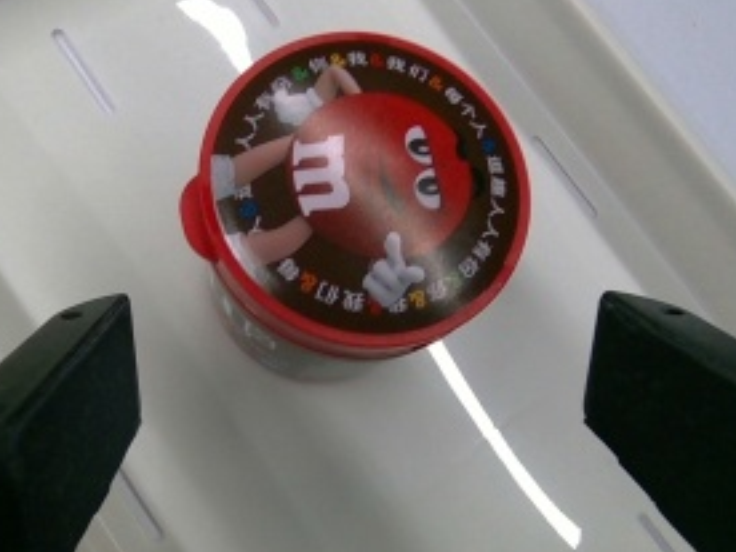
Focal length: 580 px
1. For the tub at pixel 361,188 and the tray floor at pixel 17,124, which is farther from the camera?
My answer is the tray floor.
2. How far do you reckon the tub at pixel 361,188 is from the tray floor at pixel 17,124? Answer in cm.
That's roughly 12.8 cm.
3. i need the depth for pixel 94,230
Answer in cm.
Close to 17.1 cm.
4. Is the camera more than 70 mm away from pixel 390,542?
Yes
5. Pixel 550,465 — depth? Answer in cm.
Depth: 19.3 cm.
